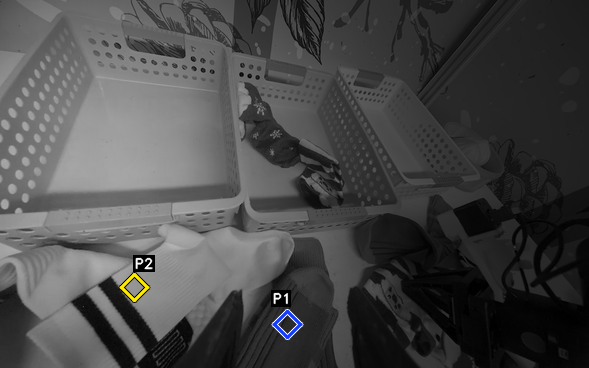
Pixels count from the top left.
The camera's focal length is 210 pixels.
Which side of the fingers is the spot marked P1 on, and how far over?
0.006 m to the left.

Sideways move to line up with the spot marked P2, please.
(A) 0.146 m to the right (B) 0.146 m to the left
(B) 0.146 m to the left

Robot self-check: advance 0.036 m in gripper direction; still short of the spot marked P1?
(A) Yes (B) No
(A) Yes

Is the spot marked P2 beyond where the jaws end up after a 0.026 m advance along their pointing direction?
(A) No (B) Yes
(B) Yes

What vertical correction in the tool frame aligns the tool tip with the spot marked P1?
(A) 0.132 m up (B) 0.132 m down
(B) 0.132 m down

